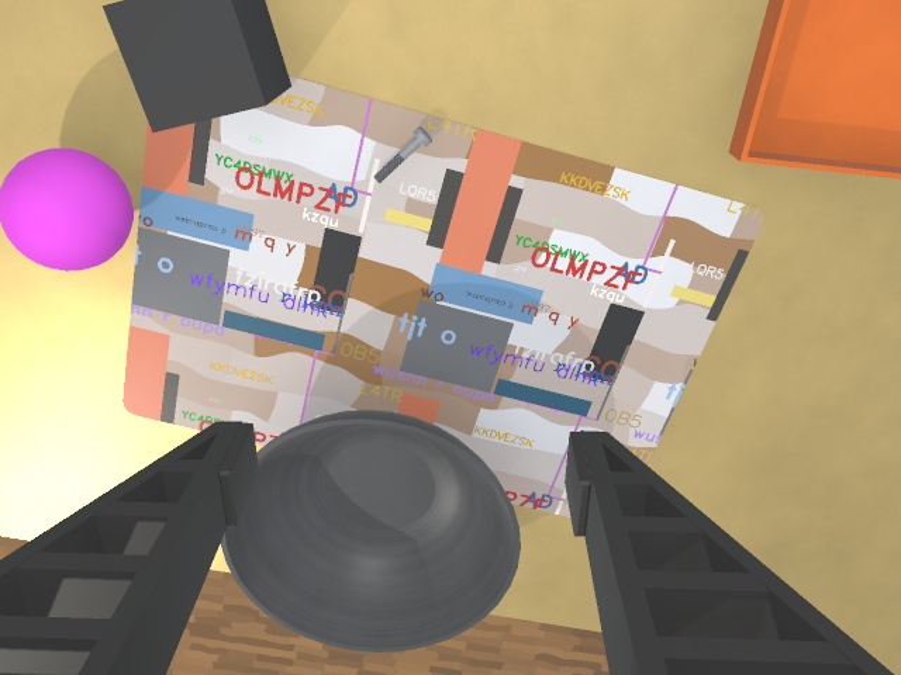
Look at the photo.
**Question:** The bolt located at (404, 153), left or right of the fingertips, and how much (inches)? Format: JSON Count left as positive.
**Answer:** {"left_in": 0.8}

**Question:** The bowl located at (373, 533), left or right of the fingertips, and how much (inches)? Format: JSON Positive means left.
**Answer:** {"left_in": 1.8}

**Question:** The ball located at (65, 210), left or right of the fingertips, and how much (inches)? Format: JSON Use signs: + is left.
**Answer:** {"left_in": 6.5}

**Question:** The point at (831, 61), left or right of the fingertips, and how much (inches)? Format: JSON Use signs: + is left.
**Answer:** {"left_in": -6.8}

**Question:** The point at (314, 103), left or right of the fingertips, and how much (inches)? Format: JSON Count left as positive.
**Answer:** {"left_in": 2.5}

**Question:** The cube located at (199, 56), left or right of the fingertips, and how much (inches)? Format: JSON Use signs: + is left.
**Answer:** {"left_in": 3.9}

